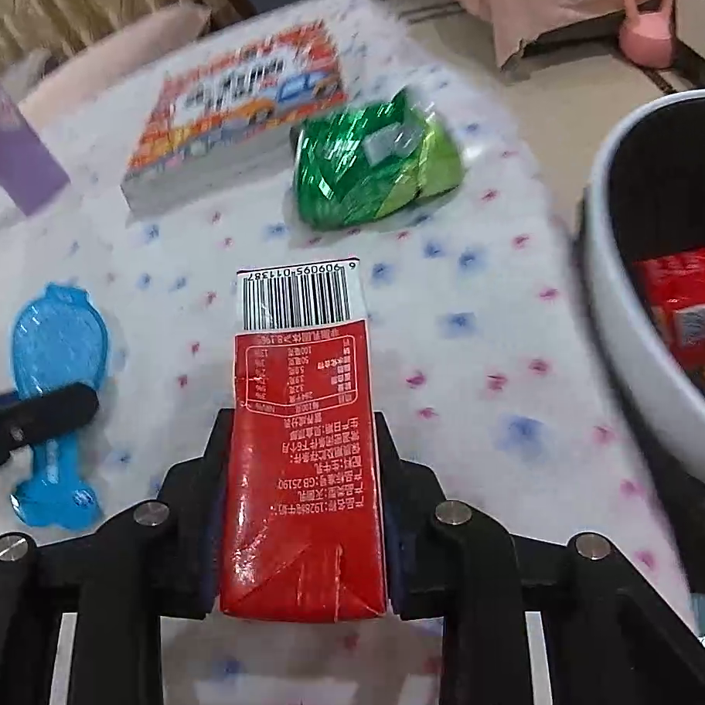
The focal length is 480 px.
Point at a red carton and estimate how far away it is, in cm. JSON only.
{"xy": [305, 546], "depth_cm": 7.4}
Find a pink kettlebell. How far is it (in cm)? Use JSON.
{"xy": [644, 30], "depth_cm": 85.6}
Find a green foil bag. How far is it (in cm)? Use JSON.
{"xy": [383, 155], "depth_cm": 21.6}
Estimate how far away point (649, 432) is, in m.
0.11
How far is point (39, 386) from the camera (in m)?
0.19
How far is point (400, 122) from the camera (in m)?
0.22
